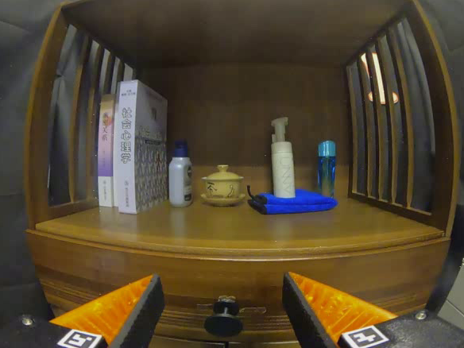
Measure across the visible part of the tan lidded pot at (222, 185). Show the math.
True size ≈ 7.8 cm
Opposite edges: (202, 185), (244, 185)
Size in pixels = 244 − 202 = 42 px
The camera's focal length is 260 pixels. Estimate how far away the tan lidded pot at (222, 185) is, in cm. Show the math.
Distance = focal length × true size / size in pixels = 260 × 7.8 / 42 = 48.3 cm
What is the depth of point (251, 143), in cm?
59.5
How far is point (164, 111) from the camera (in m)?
0.54
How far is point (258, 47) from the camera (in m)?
0.49
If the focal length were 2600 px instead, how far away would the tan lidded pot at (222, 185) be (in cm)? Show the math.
Distance = focal length × true size / size in pixels = 2600 × 7.8 / 42 = 482.9 cm
